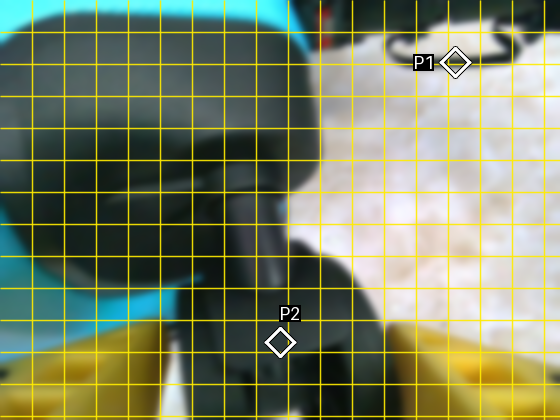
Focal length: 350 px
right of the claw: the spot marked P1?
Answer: yes
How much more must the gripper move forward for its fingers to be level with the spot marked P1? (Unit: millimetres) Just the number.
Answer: 188
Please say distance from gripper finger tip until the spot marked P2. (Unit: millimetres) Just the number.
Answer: 24
